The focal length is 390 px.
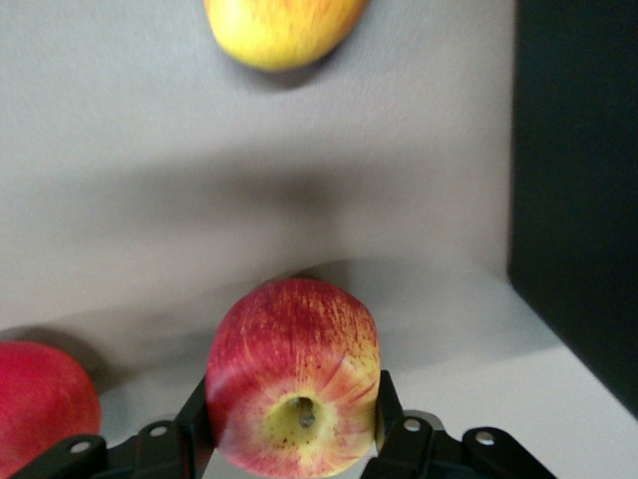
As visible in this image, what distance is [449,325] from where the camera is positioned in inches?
8.07

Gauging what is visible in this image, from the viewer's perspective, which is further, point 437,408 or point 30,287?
point 437,408

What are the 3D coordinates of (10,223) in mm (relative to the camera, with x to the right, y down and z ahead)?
(-127, -8, 156)

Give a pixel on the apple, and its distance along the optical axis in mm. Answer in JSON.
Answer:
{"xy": [293, 388], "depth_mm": 128}

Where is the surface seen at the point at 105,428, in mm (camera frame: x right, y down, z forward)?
(-111, 94, 195)

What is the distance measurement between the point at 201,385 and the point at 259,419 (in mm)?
28

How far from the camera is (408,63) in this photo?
0.507 feet

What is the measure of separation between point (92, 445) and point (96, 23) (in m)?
0.138

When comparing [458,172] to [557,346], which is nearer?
[458,172]

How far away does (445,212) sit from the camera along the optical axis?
181mm

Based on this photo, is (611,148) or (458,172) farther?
(458,172)

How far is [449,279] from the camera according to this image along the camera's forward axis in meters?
0.195

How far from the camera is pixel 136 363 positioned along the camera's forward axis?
18.6 centimetres

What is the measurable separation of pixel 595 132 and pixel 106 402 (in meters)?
0.236

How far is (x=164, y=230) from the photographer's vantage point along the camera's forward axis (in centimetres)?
16.6

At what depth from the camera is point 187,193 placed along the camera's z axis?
0.529ft

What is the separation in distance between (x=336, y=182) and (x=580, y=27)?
9.8 cm

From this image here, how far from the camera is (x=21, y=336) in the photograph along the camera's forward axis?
0.567ft
